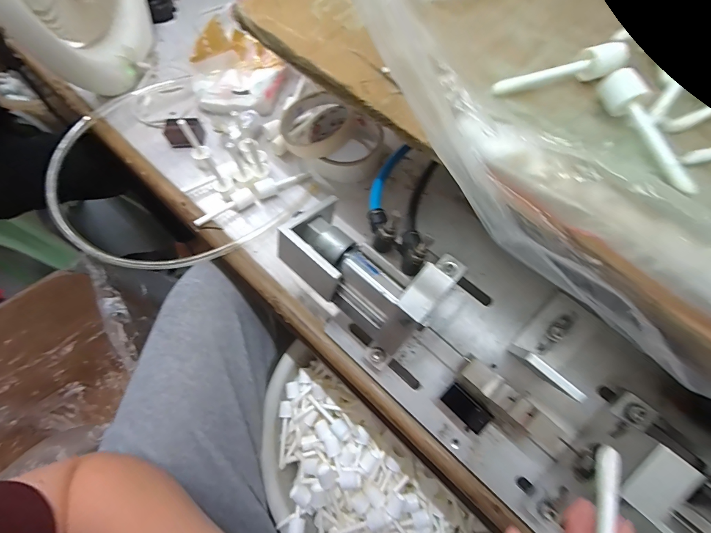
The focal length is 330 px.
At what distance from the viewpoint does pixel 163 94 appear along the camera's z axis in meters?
0.427

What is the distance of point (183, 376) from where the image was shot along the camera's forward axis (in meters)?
0.360

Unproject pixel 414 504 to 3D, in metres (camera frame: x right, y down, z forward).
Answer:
(0.071, 0.287, 0.396)

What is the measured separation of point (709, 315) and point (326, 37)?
0.284 m

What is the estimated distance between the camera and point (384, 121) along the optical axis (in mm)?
218

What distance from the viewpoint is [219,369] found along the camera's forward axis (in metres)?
0.376

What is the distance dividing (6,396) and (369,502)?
77.8 cm

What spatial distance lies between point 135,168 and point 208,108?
0.115 m

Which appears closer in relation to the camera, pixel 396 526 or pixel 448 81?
pixel 448 81

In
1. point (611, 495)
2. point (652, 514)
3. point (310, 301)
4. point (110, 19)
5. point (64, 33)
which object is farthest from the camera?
point (110, 19)

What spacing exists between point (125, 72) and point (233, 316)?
34.4cm

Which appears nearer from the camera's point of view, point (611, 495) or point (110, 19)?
point (611, 495)

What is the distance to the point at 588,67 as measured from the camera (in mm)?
209

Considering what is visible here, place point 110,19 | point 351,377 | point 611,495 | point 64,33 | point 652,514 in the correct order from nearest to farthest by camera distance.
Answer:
point 611,495, point 652,514, point 351,377, point 64,33, point 110,19

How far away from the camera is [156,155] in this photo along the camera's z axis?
15.94 inches

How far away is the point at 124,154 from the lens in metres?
0.377

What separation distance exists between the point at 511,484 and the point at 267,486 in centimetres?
29.6

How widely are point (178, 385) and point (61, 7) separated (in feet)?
1.346

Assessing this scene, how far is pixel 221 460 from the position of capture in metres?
0.357

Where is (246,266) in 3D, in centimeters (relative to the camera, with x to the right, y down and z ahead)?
(-10.9, 0.0, 32.8)

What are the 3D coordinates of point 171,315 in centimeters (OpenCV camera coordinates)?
(-21.5, 5.8, 38.2)

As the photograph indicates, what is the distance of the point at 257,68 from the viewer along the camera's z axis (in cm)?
41.7
